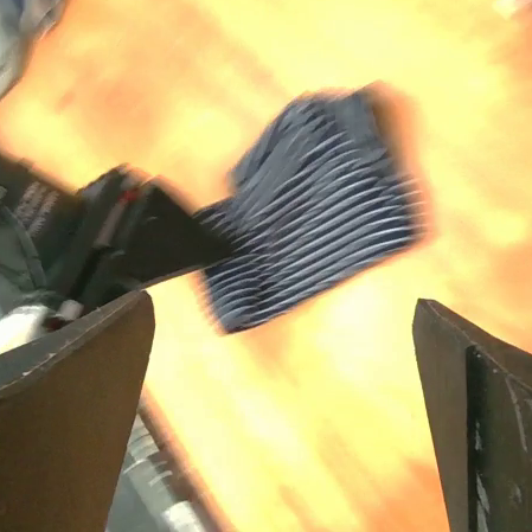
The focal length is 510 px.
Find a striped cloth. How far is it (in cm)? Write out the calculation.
Pixel: (315, 217)
Edge pixels: (258, 141), (334, 284)
Apparent size = √((334 - 258)² + (284 - 141)²) = 162 px
Real size ≈ 10.8 cm
Depth = focal length × real size / apparent size = 510 × 10.8 / 162 = 34.0 cm
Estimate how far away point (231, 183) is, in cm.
35.9
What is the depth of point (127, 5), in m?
0.442
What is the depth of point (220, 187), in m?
0.379
